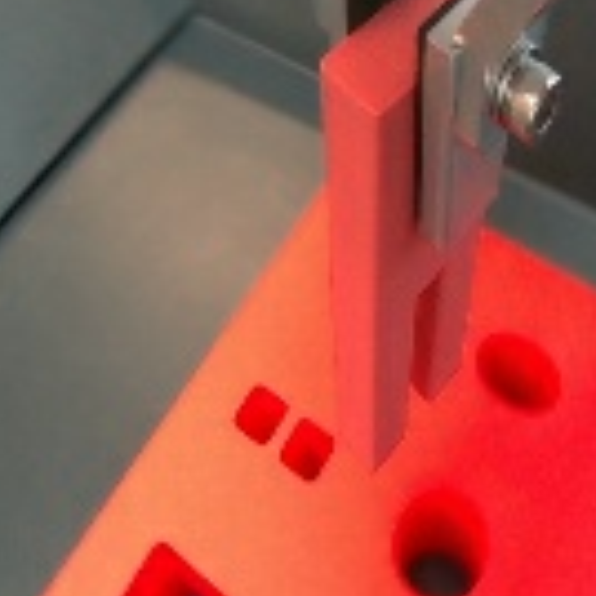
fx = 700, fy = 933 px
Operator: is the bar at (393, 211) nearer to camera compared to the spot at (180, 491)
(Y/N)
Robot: Y.
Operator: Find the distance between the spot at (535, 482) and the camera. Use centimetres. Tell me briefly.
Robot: Estimated at 26.7cm.
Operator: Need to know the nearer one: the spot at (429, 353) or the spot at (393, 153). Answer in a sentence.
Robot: It's the spot at (393, 153).
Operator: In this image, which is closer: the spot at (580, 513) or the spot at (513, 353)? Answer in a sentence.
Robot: I'd say the spot at (580, 513).
